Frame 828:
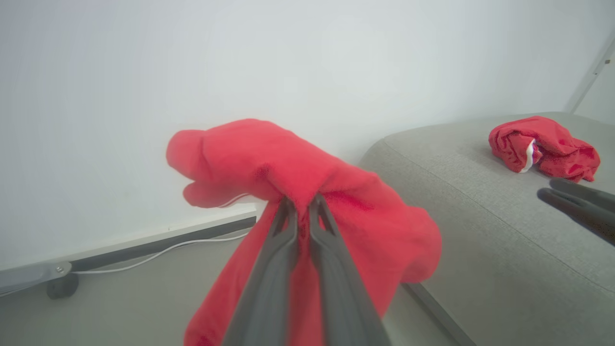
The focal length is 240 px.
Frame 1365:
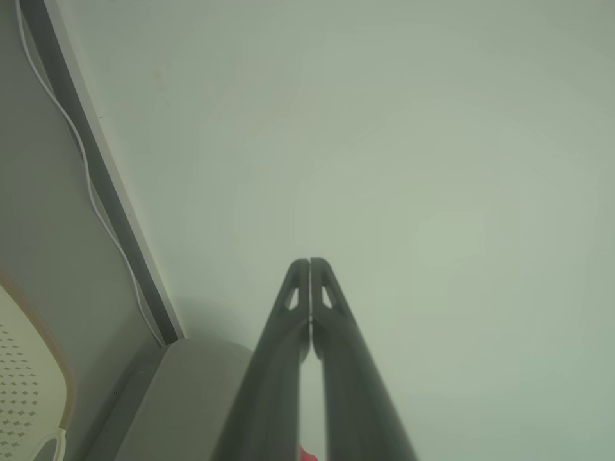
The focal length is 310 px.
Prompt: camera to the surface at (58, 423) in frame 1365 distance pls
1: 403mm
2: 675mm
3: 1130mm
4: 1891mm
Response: 1: 403mm

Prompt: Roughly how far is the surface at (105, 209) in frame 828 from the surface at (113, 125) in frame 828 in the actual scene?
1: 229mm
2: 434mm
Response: 1: 229mm

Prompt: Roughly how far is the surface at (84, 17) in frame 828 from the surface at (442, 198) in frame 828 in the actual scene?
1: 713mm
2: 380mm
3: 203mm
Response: 1: 713mm

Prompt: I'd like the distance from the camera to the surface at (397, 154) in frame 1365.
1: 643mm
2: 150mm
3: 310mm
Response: 1: 643mm

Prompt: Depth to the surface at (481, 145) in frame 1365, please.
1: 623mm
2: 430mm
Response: 1: 623mm

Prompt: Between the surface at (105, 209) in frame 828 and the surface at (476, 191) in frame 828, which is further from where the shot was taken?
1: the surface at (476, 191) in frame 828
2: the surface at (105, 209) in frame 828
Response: 2: the surface at (105, 209) in frame 828

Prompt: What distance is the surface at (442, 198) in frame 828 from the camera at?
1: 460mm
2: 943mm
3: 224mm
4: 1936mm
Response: 1: 460mm

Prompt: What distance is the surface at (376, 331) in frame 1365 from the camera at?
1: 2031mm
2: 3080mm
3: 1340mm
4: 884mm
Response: 4: 884mm

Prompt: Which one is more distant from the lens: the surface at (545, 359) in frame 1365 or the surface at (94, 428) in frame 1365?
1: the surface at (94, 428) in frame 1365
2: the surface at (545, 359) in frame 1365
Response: 2: the surface at (545, 359) in frame 1365

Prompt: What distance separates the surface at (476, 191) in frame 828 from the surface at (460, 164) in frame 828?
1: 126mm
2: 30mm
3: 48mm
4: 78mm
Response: 4: 78mm

